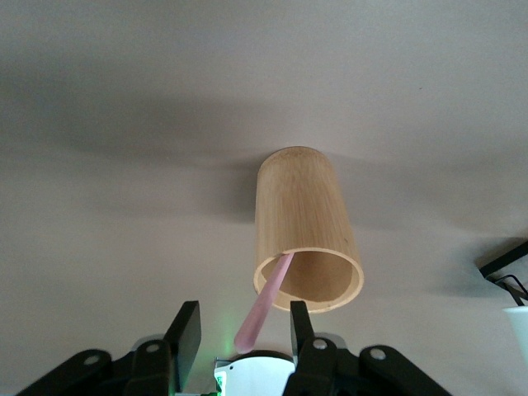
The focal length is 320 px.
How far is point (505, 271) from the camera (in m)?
0.403
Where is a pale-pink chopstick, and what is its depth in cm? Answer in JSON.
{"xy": [258, 312], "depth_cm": 15.3}
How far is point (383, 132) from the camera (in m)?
0.288
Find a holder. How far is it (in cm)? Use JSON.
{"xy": [304, 222], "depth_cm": 22.4}
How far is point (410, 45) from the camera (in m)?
0.240
